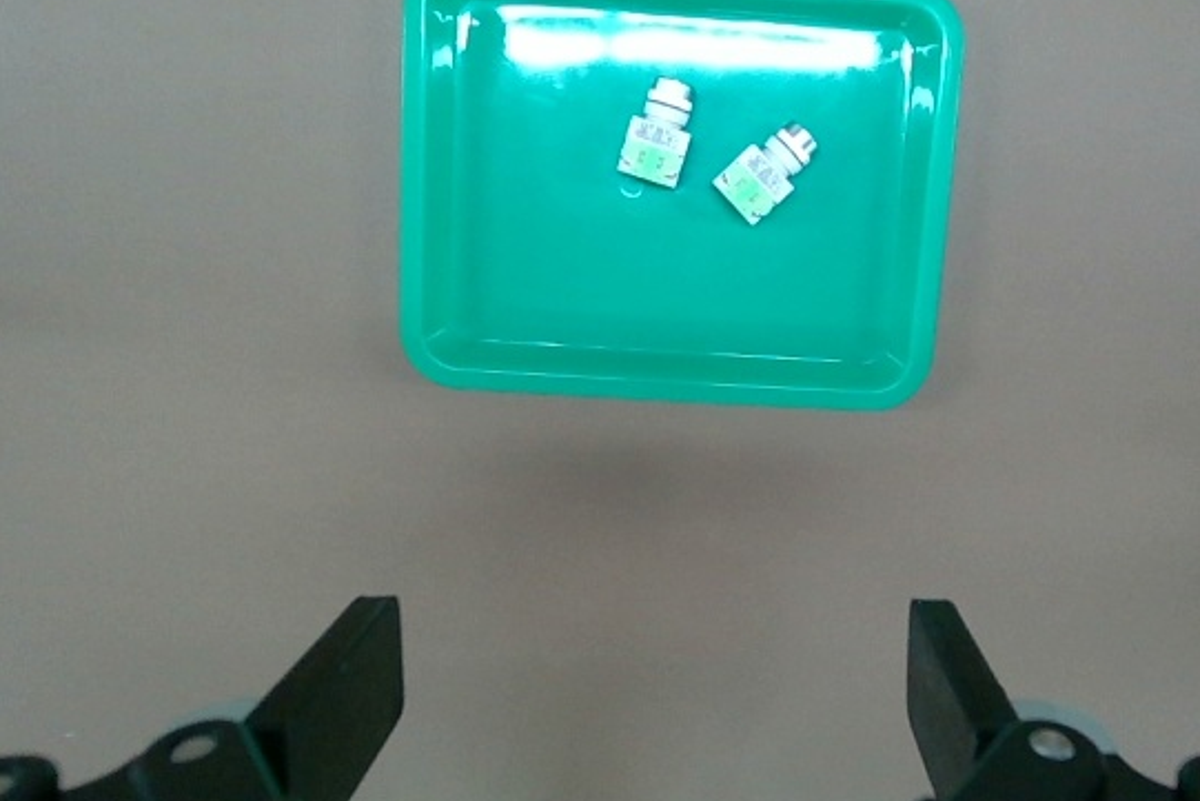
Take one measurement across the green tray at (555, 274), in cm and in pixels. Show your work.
Physical size ≈ 33.0 cm
Edge pixels: (405, 164), (947, 197)
Size in pixels = sqrt((947 - 405)^2 + (197 - 164)^2) = 543 px
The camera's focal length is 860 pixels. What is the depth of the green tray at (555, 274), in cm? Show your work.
Depth = focal length * physical size / size in pixels = 860 * 33.0 / 543 = 52.3 cm
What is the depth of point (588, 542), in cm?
58.5
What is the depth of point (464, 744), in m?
0.605
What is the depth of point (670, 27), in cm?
53.5
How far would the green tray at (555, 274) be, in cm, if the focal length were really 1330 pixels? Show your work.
Depth = focal length * physical size / size in pixels = 1330 * 33.0 / 543 = 80.8 cm
